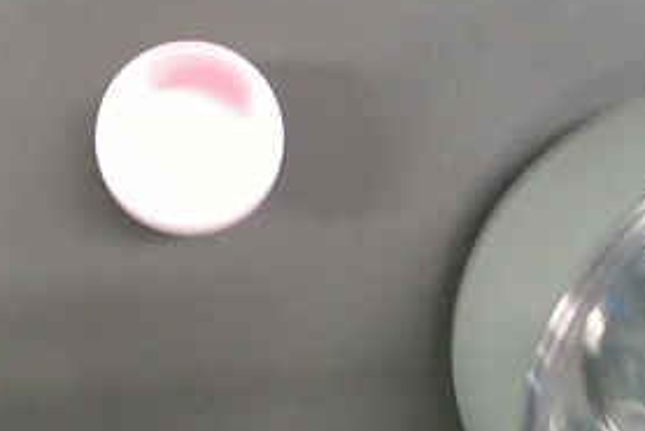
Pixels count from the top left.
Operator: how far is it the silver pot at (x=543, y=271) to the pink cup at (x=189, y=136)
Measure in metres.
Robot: Close to 0.173 metres.
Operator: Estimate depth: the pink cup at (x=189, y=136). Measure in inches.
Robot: Close to 17.3 inches.
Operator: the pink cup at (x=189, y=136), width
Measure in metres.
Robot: Maybe 0.088 metres.
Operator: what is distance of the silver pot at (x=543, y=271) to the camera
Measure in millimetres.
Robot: Estimated at 361 millimetres.
